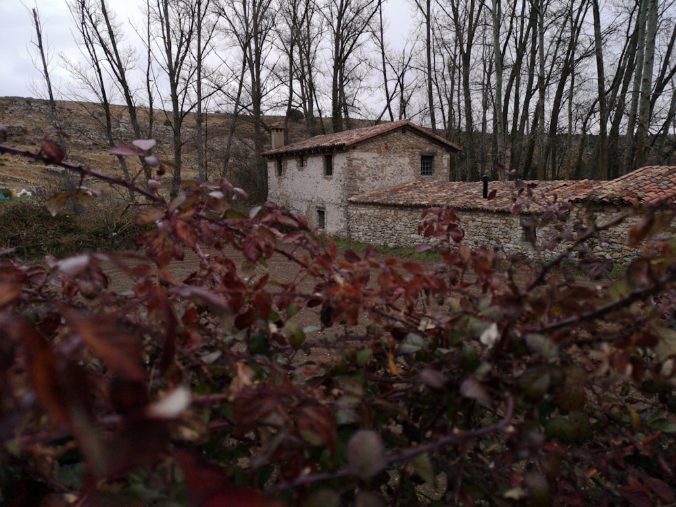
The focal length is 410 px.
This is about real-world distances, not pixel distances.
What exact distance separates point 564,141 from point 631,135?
12854mm

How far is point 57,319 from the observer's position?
1074mm

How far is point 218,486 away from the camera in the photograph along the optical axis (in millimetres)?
487

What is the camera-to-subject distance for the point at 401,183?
1595cm

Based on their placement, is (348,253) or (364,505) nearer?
(364,505)

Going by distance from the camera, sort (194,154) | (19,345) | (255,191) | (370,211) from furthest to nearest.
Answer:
1. (194,154)
2. (255,191)
3. (370,211)
4. (19,345)

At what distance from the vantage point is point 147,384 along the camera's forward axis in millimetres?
778

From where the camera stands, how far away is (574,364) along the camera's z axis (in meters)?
0.84

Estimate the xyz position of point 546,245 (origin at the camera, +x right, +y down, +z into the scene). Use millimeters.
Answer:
(856, -35, 1681)

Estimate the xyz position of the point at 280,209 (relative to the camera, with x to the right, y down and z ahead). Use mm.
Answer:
(-193, -148, 1385)

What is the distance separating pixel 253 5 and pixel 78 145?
875 inches

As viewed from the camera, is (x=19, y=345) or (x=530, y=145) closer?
(x=19, y=345)

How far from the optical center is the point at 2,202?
1391cm

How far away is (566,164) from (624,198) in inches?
739

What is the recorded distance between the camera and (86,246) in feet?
41.1

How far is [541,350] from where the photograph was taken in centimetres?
69

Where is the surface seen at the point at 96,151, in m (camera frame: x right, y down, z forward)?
(-19.63, -8.27, 33.25)

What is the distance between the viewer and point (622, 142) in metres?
20.2

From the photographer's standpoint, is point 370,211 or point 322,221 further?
point 322,221

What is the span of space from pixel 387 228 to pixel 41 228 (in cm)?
1053

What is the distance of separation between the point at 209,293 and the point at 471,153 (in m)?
21.9

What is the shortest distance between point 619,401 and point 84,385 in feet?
4.66

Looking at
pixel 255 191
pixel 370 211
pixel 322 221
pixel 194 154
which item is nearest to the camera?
pixel 370 211
